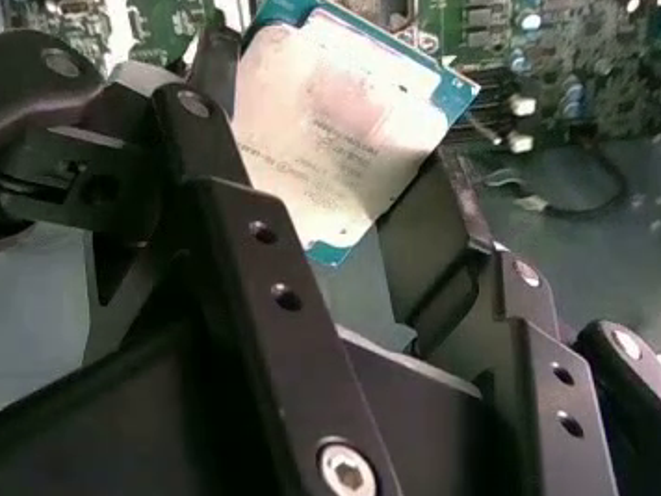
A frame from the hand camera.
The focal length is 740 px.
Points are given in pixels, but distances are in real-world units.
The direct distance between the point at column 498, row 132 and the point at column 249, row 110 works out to 244 millimetres.
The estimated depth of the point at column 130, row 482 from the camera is 64 millimetres.
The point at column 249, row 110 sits 142 millimetres from the camera.
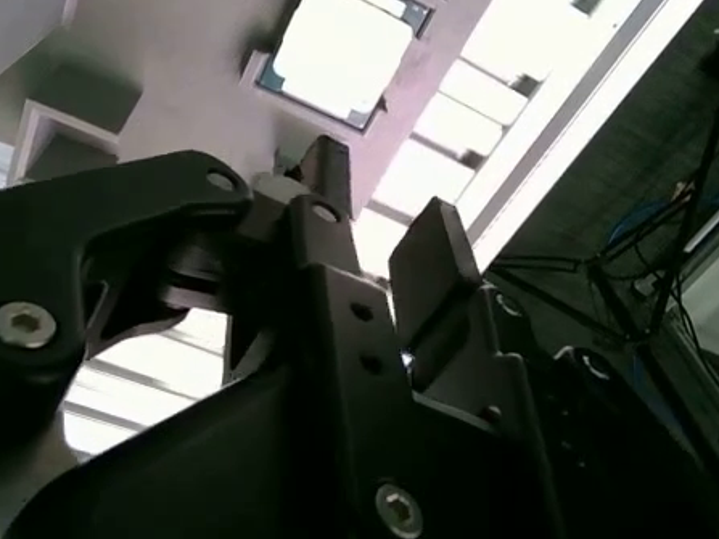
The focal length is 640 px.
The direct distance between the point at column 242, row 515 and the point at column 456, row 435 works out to 35 millimetres.
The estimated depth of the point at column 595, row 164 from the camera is 1254 millimetres.
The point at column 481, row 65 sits 263 millimetres from the camera.
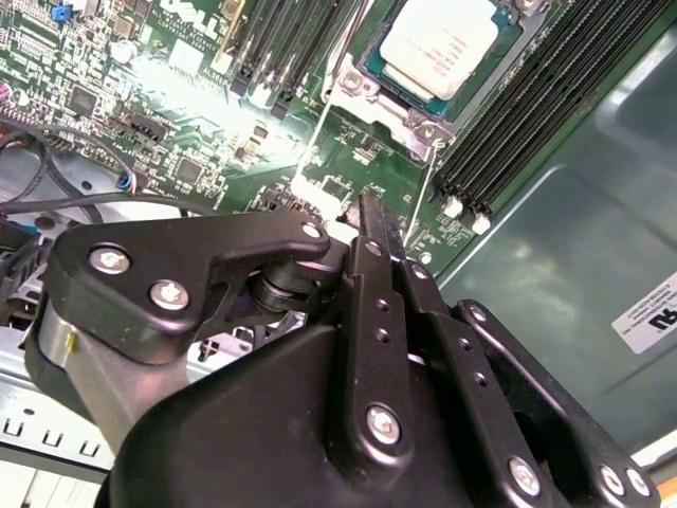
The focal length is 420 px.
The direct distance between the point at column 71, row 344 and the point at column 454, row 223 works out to 217 millimetres.
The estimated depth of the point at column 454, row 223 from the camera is 253 millimetres.
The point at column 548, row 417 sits 98 millimetres from the camera.
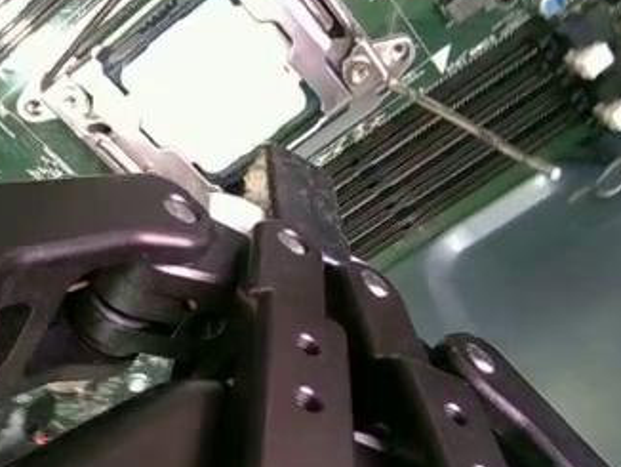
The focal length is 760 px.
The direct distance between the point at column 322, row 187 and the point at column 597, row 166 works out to 125 millimetres.
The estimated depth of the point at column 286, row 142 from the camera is 233 millimetres.
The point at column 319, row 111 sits 228 millimetres from the camera.
